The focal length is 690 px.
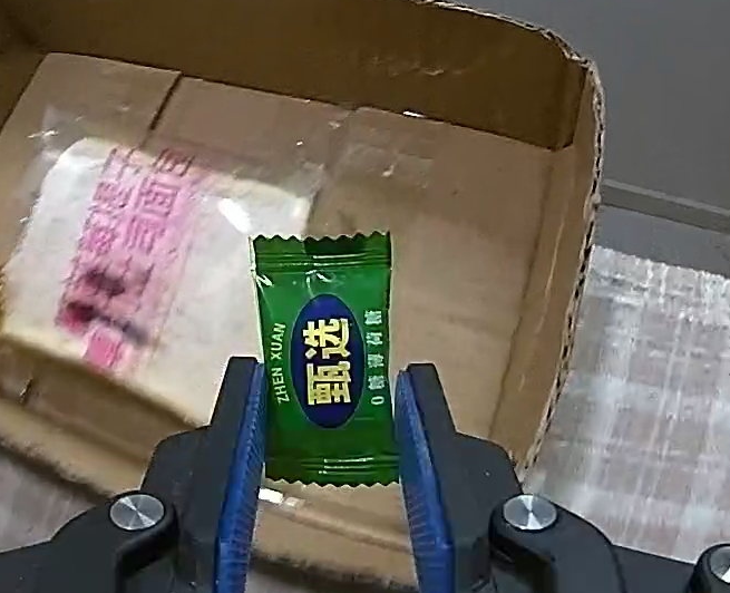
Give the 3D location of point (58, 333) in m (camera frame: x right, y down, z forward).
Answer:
(-0.099, 0.014, 0.208)

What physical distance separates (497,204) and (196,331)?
115mm

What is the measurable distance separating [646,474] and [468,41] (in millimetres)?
159

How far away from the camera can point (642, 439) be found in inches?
8.66

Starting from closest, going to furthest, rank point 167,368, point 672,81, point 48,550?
point 48,550 < point 167,368 < point 672,81

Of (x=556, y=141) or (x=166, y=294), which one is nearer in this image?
(x=166, y=294)

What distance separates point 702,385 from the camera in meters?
0.22

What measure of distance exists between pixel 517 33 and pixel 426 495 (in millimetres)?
165

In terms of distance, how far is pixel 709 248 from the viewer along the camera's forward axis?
97.4 cm

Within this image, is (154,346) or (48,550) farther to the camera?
(154,346)

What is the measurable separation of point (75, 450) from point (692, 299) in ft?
0.71

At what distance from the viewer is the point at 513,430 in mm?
193

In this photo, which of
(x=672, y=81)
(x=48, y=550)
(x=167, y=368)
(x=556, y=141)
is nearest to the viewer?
(x=48, y=550)

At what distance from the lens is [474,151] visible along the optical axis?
0.25 metres

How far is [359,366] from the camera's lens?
12.0 cm

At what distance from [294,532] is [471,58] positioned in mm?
164

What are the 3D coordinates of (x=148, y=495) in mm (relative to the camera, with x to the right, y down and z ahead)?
(-28, 27, 84)

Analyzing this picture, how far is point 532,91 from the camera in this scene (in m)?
0.23

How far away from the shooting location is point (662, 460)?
8.54 inches

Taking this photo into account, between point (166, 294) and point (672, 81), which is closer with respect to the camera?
point (166, 294)

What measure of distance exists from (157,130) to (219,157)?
0.03 m

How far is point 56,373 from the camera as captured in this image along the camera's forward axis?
0.23 m

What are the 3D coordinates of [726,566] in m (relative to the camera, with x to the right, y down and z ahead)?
(0.045, 0.035, 0.072)
